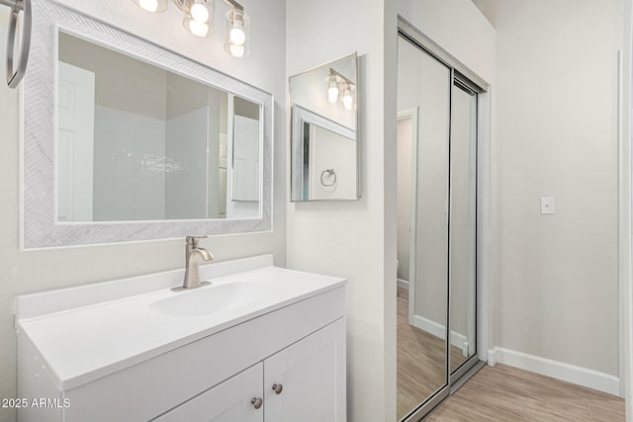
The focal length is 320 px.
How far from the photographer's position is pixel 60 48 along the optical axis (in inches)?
38.0

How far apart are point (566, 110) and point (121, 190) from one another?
256cm

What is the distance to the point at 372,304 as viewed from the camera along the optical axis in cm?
138

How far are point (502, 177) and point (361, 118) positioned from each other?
147 cm

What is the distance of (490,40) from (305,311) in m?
2.33

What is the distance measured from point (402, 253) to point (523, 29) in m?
1.91

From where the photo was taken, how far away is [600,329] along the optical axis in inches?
76.9

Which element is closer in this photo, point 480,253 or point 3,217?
point 3,217

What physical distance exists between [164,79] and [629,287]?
6.16ft

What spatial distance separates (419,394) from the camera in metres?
1.68

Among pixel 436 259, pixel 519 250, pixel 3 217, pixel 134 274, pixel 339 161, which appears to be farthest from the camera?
pixel 519 250

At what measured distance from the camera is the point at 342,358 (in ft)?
4.22

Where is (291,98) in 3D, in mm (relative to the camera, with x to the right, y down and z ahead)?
(-134, -597, 1669)

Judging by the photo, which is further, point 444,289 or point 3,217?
point 444,289

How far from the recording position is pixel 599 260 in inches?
77.0

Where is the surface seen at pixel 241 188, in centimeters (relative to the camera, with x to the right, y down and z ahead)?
(-36, -11, 150)

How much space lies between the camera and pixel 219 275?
136cm

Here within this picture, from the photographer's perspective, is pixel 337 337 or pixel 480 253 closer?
pixel 337 337

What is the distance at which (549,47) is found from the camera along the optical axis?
6.94 ft

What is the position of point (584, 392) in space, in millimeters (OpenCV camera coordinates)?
(1635, 1112, 1926)

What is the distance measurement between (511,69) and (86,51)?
253 centimetres

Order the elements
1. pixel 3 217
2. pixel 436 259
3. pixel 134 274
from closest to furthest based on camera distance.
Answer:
pixel 3 217 → pixel 134 274 → pixel 436 259

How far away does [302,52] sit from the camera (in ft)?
5.41
